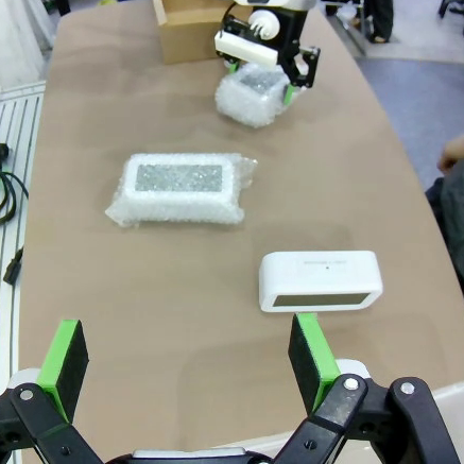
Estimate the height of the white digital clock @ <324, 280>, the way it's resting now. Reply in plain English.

I'd say 2.8 in.

